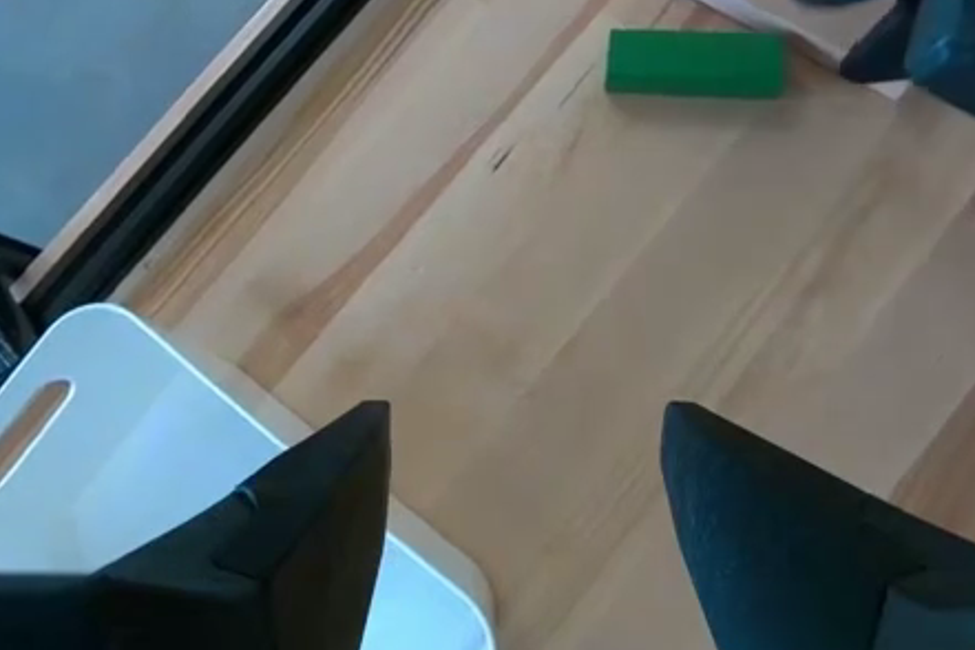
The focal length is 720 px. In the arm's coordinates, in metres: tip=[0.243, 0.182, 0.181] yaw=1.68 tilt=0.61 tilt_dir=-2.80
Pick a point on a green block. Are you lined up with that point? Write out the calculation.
Green block: at (662, 63)
Going straight down, the gripper lands at: (575, 470)
Error right in the image: about 0.045 m
Error up in the image: about 0.173 m
Image right, in the arm's axes = (cos(yaw), sin(yaw)) = (cos(1.68), sin(1.68)) = (-0.109, 0.994)
Image up, in the arm's axes = (-sin(yaw), cos(yaw)) = (-0.994, -0.109)
Move = error right * image right + error up * image up = 0.045 * (-0.109, 0.994) + 0.173 * (-0.994, -0.109) = (-0.177, 0.026) m
Target = tip + move = (0.243, 0.182) + (-0.177, 0.026) = (0.066, 0.208) m
Distance to move = sqrt((-0.177)^2 + 0.026^2) = 0.179 m
Lined up (within 0.02 m)? 0.179 >= 0.02, so no
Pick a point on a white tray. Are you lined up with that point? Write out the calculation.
White tray: at (151, 441)
Going straight down, the gripper lands at: (575, 470)
Error right in the image: about -0.190 m
Error up in the image: about 0.015 m
Image right, in the arm's axes = (cos(yaw), sin(yaw)) = (cos(1.68), sin(1.68)) = (-0.109, 0.994)
Image up, in the arm's axes = (-sin(yaw), cos(yaw)) = (-0.994, -0.109)
Move = error right * image right + error up * image up = -0.190 * (-0.109, 0.994) + 0.015 * (-0.994, -0.109) = (0.006, -0.190) m
Target = tip + move = (0.243, 0.182) + (0.006, -0.190) = (0.249, -0.008) m
Distance to move = sqrt(0.006^2 + (-0.190)^2) = 0.190 m
Lined up (within 0.02 m)? 0.190 >= 0.02, so no
